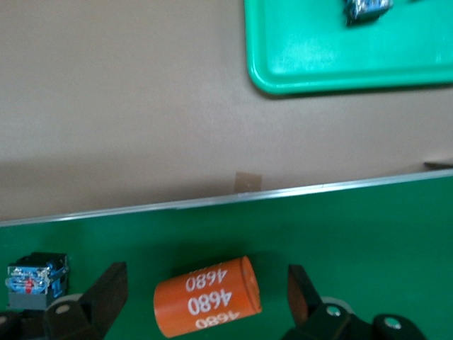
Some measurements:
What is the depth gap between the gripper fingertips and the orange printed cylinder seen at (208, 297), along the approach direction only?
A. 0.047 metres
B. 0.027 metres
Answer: B
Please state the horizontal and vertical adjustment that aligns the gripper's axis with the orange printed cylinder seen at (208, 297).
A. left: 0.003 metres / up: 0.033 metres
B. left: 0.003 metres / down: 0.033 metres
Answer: B
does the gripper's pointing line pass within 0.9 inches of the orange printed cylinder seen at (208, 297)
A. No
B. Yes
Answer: A
